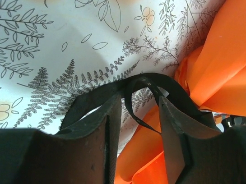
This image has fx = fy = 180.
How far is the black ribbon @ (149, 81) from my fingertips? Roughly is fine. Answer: 43 millimeters
